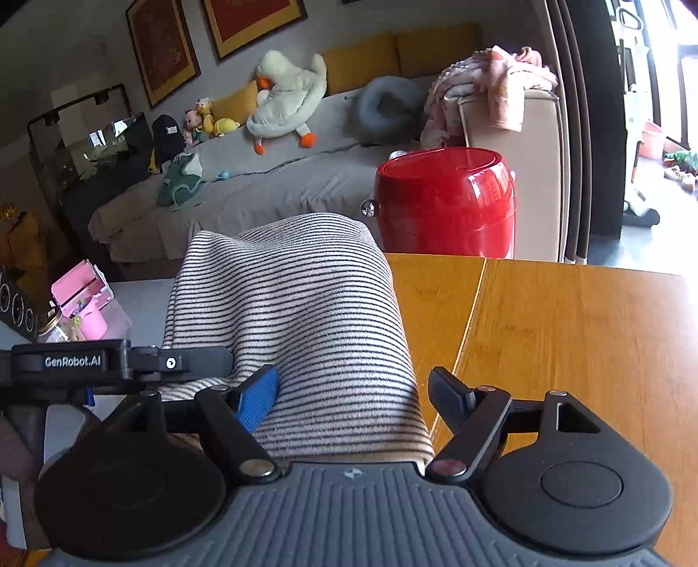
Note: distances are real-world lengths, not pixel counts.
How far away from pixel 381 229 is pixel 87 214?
2299 millimetres

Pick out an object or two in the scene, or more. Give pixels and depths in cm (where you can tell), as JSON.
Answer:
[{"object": "table", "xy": [567, 349], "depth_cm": 17.9}, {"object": "grey sofa", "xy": [261, 192], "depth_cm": 110.2}, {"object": "red round bin", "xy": [445, 205], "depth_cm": 46.1}, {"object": "pink box", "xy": [85, 297]}]

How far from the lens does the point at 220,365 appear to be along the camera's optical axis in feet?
0.534

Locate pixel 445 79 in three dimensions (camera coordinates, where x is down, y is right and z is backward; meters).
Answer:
(-0.529, 0.227, -0.645)

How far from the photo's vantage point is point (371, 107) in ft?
3.844

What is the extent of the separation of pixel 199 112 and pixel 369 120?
4.547ft

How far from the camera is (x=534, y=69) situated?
562 mm

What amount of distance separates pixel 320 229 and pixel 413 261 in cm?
12.6

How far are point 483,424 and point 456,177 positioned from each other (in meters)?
0.445

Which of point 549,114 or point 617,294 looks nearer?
point 617,294

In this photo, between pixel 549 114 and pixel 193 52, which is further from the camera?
pixel 193 52

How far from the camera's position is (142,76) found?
5.812 ft

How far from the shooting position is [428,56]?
1.127 m

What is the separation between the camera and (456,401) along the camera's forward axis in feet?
0.353

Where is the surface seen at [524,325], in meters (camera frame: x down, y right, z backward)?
(0.021, 0.122, -0.209)

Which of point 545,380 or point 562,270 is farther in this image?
point 562,270

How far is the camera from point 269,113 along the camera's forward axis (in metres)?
1.395

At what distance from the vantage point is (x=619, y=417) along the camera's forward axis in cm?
12.8
